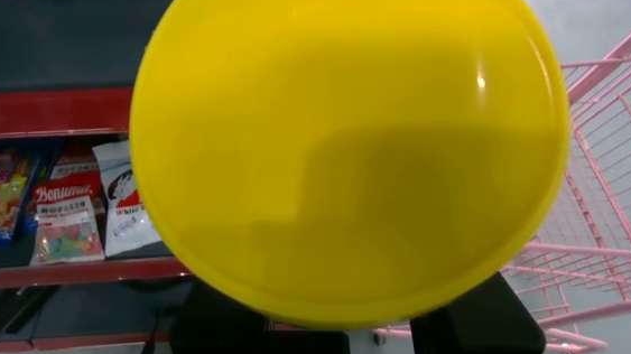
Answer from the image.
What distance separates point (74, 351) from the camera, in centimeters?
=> 101.7 cm
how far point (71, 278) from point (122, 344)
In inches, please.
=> 18.6 in
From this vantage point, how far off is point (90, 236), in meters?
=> 0.661 m
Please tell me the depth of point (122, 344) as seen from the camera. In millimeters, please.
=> 1021 mm
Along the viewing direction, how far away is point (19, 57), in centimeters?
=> 32.5 cm
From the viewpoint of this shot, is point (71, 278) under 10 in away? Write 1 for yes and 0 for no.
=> 0
